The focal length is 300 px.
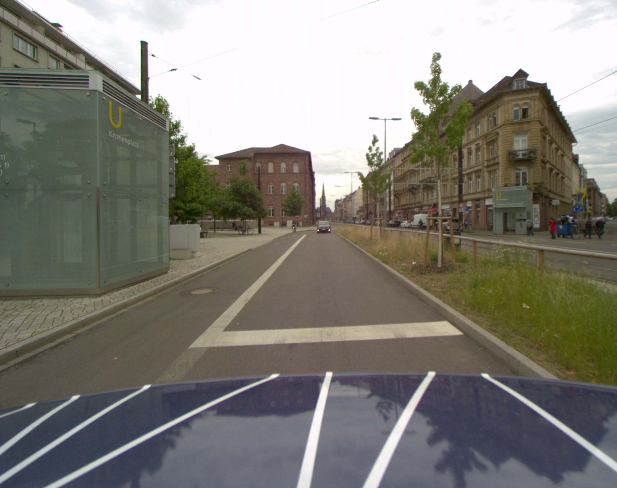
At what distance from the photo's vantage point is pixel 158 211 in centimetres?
847

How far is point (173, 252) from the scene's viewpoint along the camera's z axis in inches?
491

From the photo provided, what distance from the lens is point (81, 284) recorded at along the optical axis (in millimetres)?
6224

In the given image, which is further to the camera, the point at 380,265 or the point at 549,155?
the point at 549,155

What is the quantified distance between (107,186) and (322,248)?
12254 millimetres

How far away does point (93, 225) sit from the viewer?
6.07m

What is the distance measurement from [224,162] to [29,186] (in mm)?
62737

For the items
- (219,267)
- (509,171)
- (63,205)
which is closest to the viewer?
(63,205)

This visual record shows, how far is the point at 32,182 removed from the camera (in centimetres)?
607

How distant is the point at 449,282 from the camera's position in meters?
6.65

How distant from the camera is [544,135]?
30416mm

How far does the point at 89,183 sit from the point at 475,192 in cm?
4220

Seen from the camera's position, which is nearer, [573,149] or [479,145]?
[479,145]

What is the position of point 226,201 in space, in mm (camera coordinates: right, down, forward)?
(-8413, -4470, 32268)

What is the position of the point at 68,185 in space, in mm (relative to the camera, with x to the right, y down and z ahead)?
(-4511, -1135, 6059)

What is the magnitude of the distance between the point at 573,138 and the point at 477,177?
92.2ft

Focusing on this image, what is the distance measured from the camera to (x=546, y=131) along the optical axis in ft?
101

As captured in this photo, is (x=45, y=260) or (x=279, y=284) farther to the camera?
(x=279, y=284)

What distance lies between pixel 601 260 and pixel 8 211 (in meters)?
18.4

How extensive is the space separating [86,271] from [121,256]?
80 centimetres

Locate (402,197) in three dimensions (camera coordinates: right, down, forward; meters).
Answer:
(24.27, -11.75, 74.64)

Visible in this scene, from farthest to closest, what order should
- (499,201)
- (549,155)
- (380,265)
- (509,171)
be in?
(549,155), (509,171), (499,201), (380,265)

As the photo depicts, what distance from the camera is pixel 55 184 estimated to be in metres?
6.08
